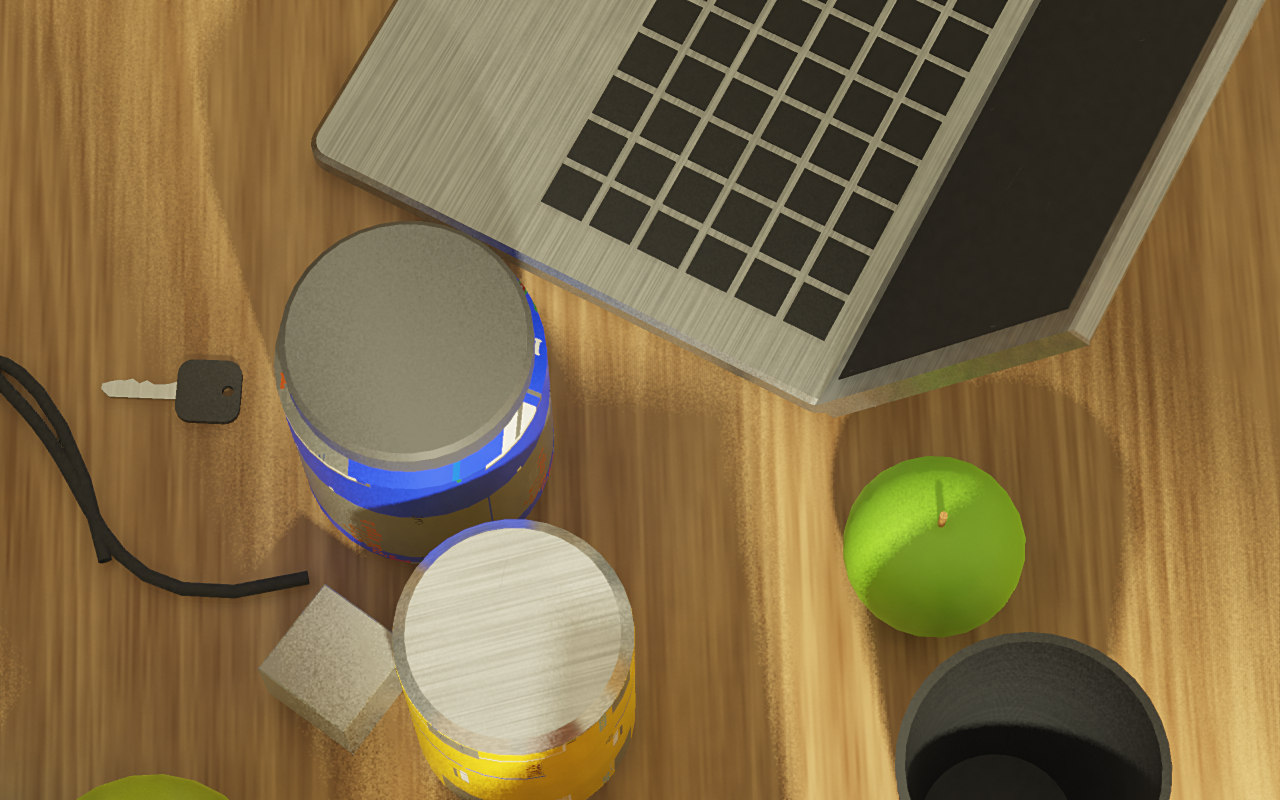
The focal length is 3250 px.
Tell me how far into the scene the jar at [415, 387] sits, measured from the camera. 39.6 inches
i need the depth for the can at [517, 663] 38.8 inches
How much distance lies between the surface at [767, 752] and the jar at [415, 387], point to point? 7.3 inches
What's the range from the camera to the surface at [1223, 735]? 42.9 inches
